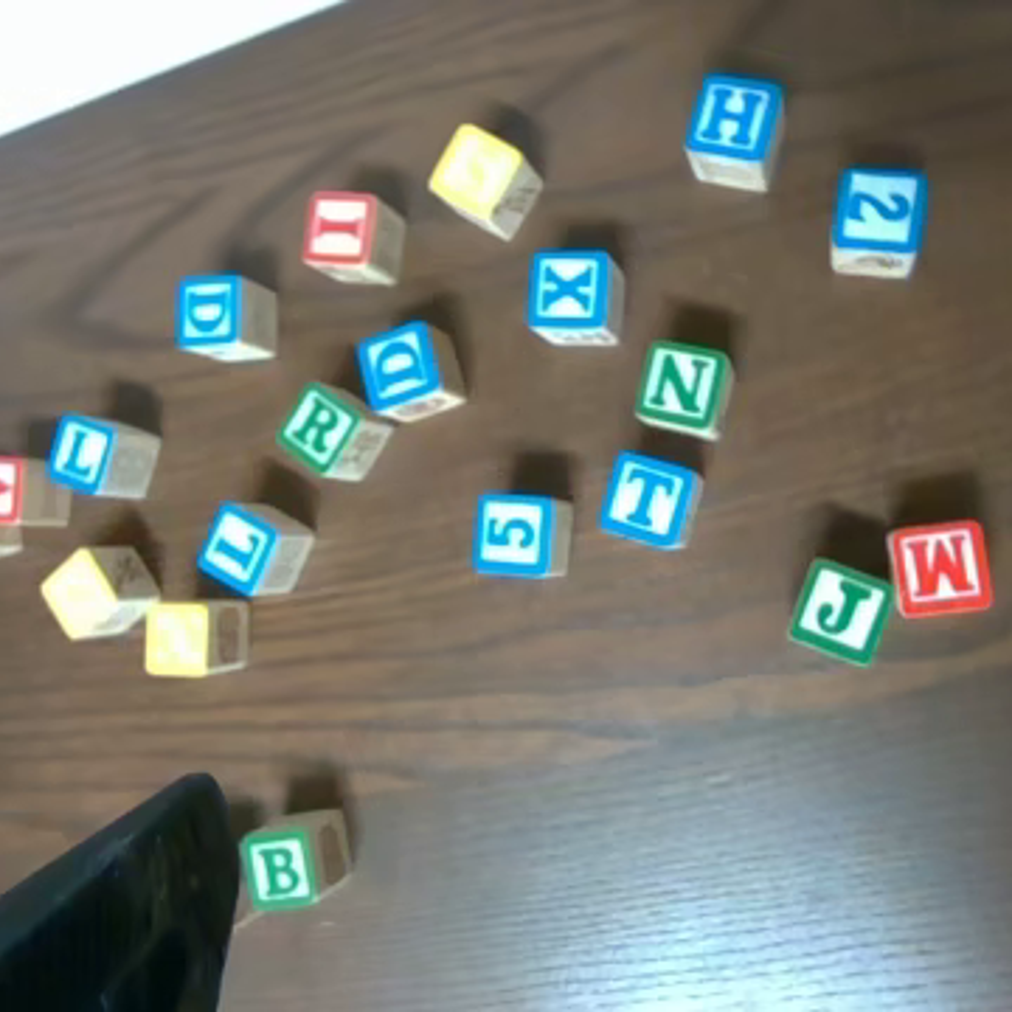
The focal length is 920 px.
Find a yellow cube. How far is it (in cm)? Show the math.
Position in the image: (484, 181)
Endpoints: (445, 155), (532, 207)
Size in pixels = sqrt((532 - 445)^2 + (207 - 155)^2) = 101 px
Physical size ≈ 4.1 cm
Depth = focal length * physical size / size in pixels = 920 * 4.1 / 101 = 37.3 cm
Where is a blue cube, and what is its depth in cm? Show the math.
Position in the image: (653, 487)
Endpoints: (609, 490), (693, 514)
Size in pixels = sqrt((693 - 609)^2 + (514 - 490)^2) = 87 px
Physical size ≈ 3.2 cm
Depth = focal length * physical size / size in pixels = 920 * 3.2 / 87 = 33.8 cm
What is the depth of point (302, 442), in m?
0.375
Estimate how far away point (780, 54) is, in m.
0.366
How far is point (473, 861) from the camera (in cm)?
37.9
